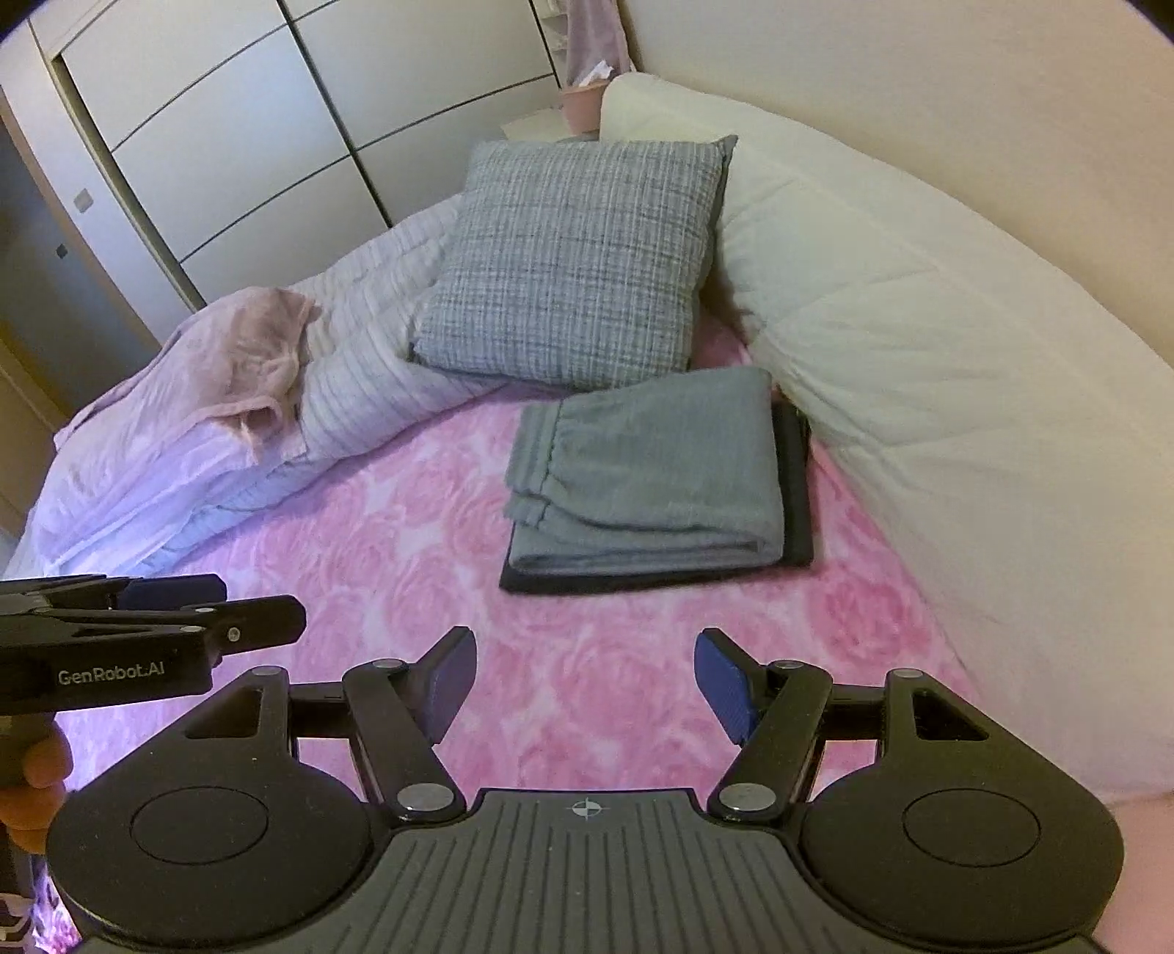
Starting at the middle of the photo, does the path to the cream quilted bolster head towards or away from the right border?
towards

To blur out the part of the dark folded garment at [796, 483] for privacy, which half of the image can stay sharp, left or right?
left

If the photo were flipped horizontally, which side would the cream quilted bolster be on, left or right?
left

